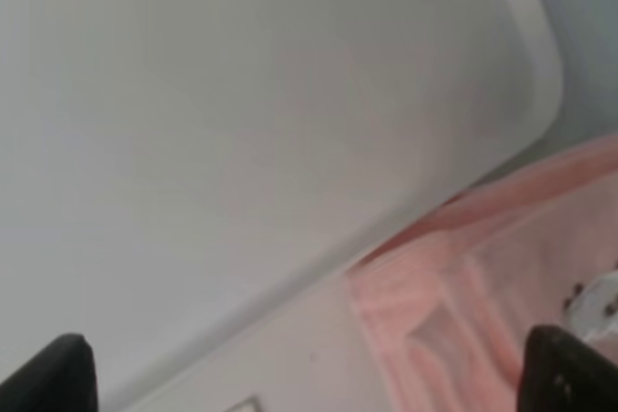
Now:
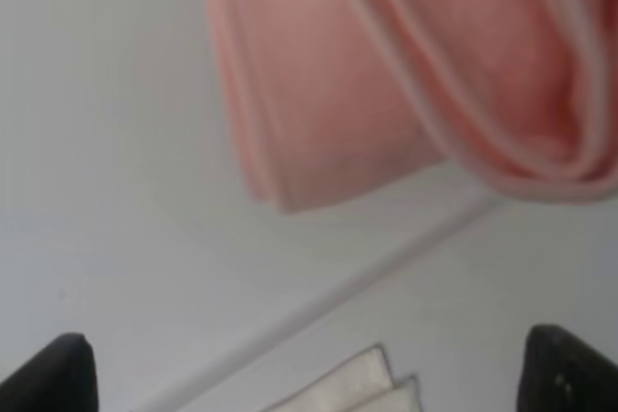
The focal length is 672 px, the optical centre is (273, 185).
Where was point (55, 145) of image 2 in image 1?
out of view
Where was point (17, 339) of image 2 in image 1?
out of view
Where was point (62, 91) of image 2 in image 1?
out of view
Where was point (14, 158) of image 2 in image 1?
out of view
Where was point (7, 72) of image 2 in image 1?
out of view
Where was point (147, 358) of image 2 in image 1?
out of view
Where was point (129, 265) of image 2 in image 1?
out of view
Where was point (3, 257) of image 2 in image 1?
out of view
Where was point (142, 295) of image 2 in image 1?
out of view
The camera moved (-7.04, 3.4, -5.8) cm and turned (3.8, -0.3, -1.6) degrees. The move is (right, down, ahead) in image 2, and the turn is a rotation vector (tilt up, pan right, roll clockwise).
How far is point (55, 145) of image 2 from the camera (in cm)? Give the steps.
In image 1: out of view, so can't triangulate
Depth ≈ 26.4 cm
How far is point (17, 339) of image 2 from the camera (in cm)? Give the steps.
In image 1: out of view, so can't triangulate
Depth ≈ 26.1 cm
